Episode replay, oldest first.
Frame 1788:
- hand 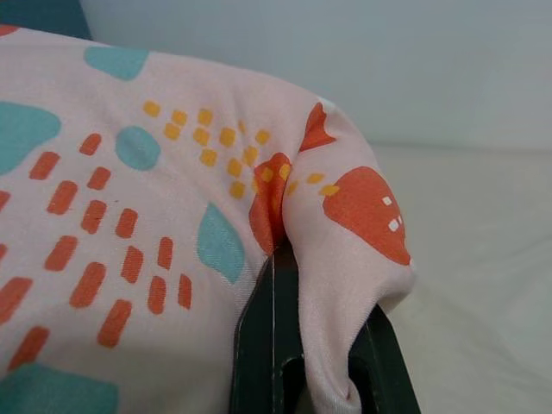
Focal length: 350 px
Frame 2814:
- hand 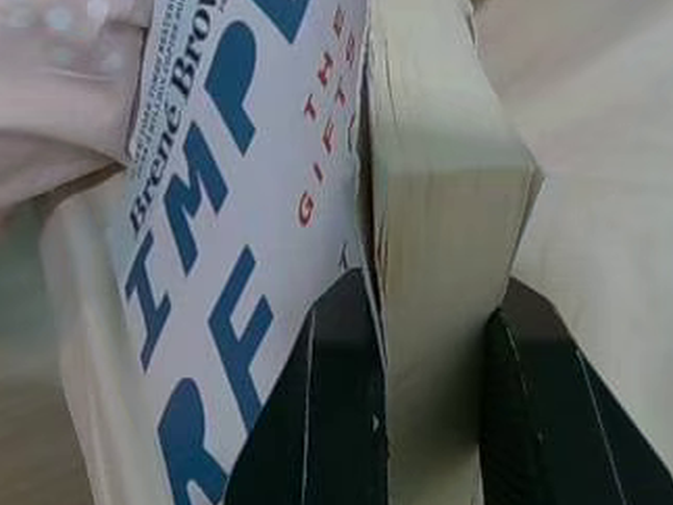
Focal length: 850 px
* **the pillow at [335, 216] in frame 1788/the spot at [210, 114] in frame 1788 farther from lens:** The spot at [210, 114] in frame 1788.
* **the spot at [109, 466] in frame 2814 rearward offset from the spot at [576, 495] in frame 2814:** 18.1 centimeters.
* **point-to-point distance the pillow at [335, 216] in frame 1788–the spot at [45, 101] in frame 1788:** 6.8 centimeters.
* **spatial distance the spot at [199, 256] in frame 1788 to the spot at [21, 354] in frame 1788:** 3.5 centimeters.
